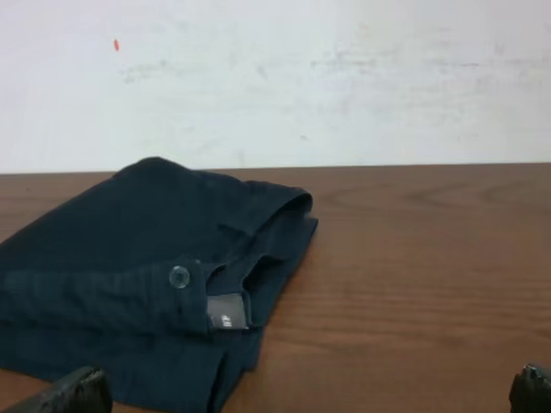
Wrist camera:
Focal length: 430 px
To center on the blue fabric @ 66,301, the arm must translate left.
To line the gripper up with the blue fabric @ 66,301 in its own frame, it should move 0.18 meters left and 0.10 meters down.
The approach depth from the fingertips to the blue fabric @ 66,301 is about 0.18 meters.
